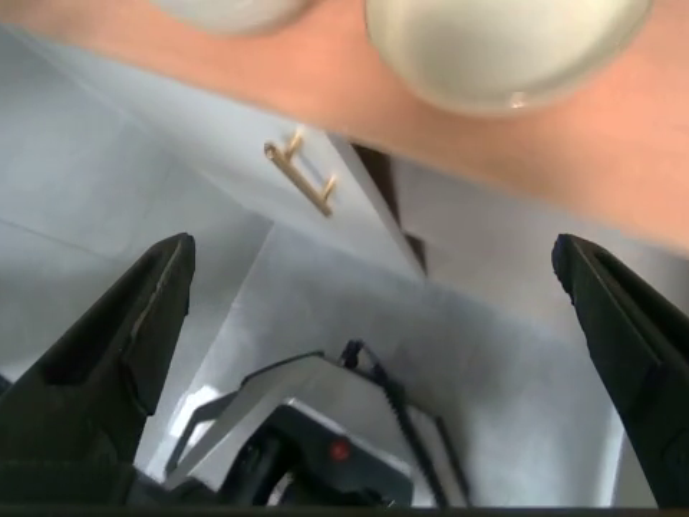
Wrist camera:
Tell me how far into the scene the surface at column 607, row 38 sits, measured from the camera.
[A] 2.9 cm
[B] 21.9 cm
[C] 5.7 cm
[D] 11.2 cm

[B]

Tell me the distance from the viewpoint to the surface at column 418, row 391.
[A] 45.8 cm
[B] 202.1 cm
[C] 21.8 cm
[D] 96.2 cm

[D]

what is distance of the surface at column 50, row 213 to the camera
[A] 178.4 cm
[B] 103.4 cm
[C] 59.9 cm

[C]

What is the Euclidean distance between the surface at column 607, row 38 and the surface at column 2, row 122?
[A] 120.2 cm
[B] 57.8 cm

[B]

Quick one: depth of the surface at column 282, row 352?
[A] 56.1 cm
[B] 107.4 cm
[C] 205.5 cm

[B]

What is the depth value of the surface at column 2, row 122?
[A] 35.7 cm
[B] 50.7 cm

[B]

